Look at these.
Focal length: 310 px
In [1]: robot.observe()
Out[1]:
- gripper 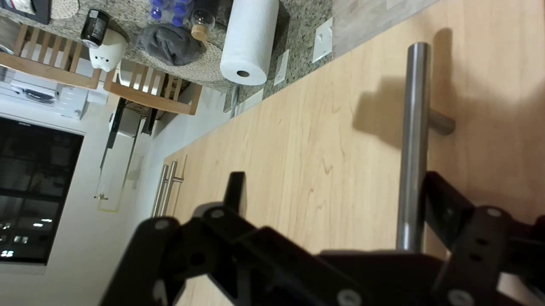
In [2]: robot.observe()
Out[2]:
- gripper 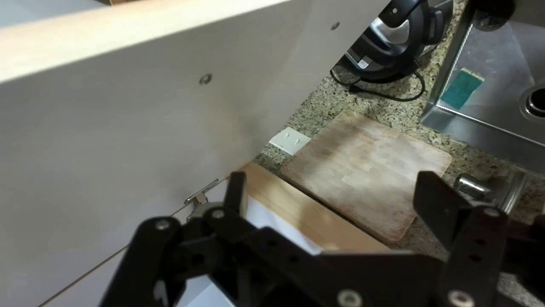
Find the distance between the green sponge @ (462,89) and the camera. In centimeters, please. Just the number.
97.5
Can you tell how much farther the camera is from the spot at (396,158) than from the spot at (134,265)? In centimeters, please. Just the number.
85.5
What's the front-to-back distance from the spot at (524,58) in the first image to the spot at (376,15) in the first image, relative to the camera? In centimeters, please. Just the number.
50.0
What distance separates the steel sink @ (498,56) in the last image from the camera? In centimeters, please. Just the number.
87.5
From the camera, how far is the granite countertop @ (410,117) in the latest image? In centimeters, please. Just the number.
97.8
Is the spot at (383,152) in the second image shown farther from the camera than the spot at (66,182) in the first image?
No.
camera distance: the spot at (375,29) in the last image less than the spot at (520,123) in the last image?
Yes.
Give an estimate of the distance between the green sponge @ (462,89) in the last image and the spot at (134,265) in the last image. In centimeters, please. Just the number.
111.0
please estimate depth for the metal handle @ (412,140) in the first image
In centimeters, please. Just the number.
15.1
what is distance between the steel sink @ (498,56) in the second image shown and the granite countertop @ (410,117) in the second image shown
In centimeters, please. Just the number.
27.5
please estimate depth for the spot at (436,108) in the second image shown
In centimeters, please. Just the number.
104.0
